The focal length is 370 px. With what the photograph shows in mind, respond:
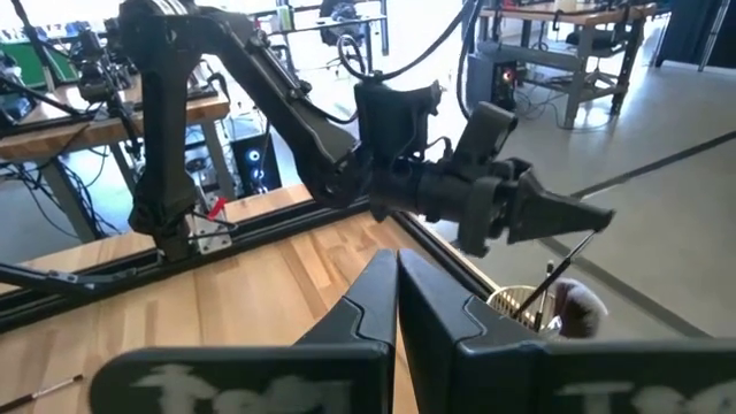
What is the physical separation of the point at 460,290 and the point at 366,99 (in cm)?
27.7

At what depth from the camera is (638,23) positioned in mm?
3058

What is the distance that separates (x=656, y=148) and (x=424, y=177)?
10.134ft

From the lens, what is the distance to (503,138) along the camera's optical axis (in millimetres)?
327

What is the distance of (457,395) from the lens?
0.201 ft

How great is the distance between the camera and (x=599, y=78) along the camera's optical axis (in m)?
3.317

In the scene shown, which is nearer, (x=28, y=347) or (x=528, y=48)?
(x=28, y=347)

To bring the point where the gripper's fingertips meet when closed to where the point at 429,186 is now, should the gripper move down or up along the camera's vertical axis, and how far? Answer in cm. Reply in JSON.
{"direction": "up", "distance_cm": 3.4}

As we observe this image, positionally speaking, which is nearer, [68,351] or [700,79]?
[68,351]

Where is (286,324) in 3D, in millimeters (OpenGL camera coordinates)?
(-106, -162, -499)

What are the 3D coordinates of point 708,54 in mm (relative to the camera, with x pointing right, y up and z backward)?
(3588, 1558, -3888)

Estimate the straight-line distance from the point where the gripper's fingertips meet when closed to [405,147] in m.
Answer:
0.244

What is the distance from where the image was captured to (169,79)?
0.424 meters

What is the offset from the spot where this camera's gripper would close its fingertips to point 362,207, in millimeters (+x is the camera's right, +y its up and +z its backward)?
(-17, 11, -602)

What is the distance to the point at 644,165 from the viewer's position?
247.9 centimetres

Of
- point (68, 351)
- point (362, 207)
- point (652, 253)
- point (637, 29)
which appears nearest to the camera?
point (68, 351)

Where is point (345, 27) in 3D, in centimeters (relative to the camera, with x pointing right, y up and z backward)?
(-24.4, 209.1, -442.4)

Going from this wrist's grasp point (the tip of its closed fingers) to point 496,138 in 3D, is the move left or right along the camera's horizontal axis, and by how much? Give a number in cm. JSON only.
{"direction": "right", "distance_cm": 10.3}

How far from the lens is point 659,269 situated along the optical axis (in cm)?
167.4

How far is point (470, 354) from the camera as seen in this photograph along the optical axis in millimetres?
56

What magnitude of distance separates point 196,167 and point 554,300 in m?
2.384

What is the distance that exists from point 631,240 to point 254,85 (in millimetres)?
2086

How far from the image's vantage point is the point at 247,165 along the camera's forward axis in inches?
85.10

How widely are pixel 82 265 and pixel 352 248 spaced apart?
18.20 inches

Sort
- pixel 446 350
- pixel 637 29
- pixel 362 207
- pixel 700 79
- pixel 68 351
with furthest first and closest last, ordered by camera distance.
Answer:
pixel 700 79 > pixel 637 29 > pixel 362 207 > pixel 68 351 > pixel 446 350

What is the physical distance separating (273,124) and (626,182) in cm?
259.1
